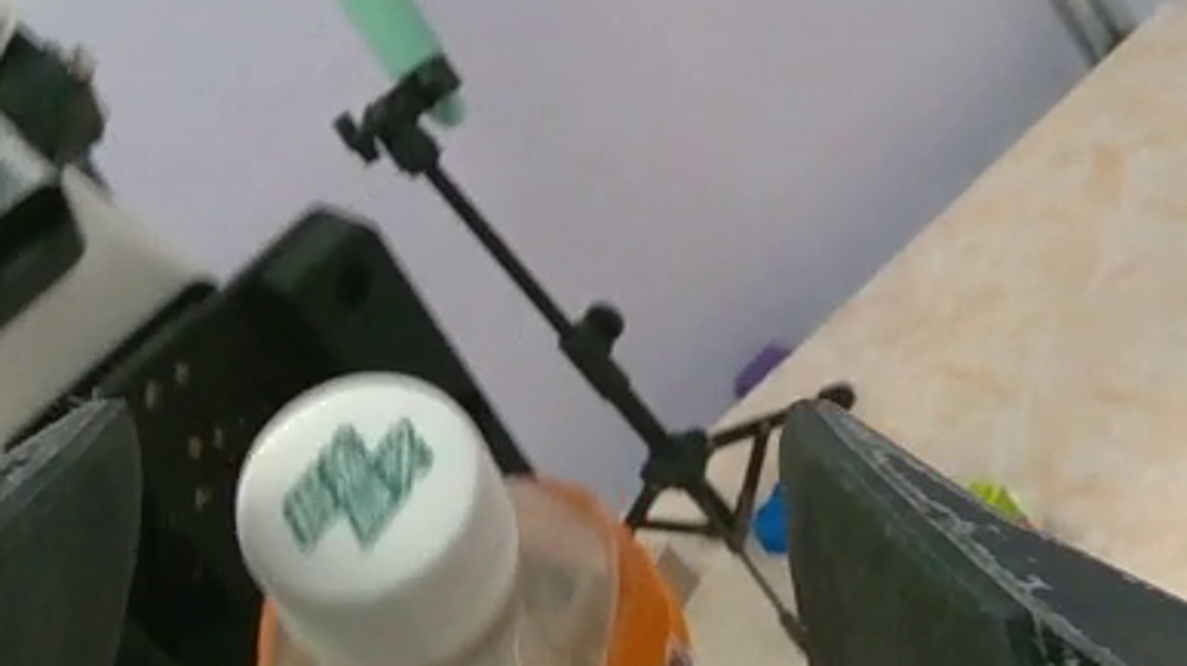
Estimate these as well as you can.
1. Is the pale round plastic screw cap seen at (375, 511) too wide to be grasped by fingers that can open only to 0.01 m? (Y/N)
Y
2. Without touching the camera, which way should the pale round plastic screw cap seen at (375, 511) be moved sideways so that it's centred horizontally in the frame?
right
